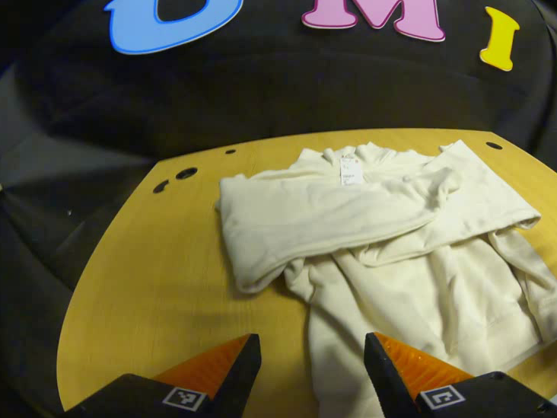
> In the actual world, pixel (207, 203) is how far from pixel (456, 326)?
394 mm
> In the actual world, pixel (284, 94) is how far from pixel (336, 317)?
524 mm
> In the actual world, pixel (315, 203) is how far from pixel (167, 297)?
217 mm
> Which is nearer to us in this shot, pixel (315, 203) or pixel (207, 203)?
Pixel (315, 203)
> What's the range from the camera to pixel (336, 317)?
176 mm
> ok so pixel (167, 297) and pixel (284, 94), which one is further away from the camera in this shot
Pixel (284, 94)
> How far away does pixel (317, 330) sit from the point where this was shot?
176 mm
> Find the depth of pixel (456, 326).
144 mm
